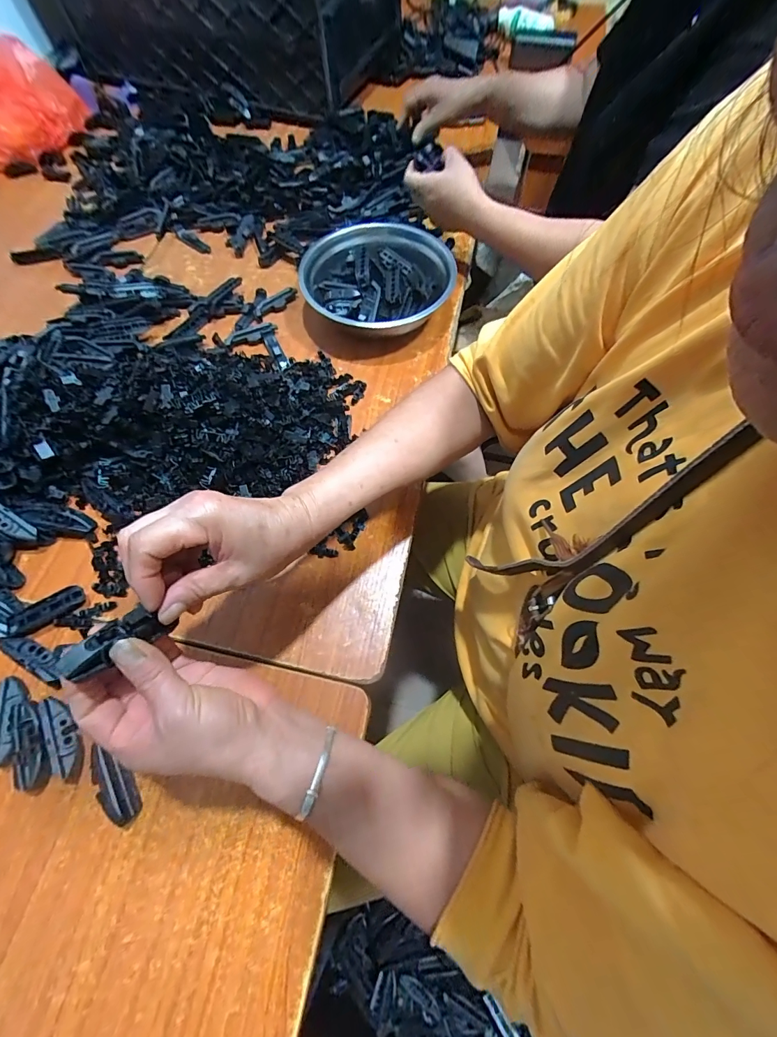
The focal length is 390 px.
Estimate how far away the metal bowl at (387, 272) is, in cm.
54.3
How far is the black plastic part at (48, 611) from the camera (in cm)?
38.8
